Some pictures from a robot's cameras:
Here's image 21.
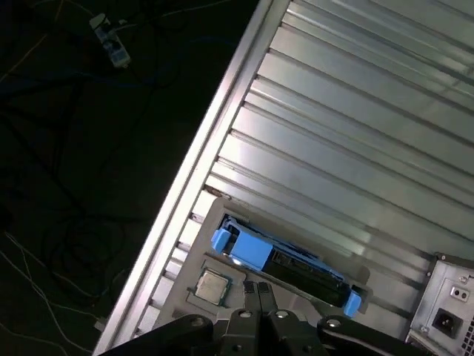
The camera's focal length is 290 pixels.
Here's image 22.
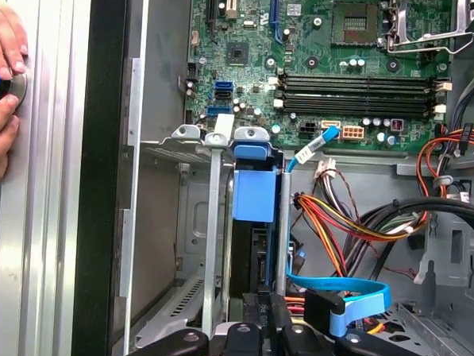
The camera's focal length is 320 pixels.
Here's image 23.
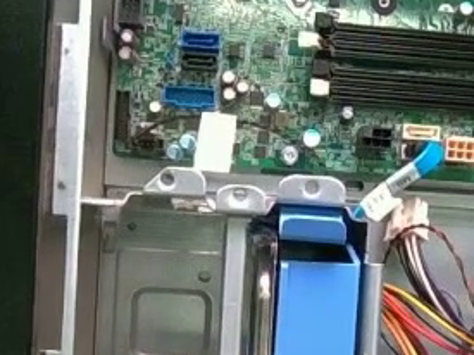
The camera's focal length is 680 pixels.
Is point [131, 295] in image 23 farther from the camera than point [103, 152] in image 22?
yes
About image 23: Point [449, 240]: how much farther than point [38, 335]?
about 16.3 centimeters
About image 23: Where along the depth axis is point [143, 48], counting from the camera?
about 31.4 centimeters
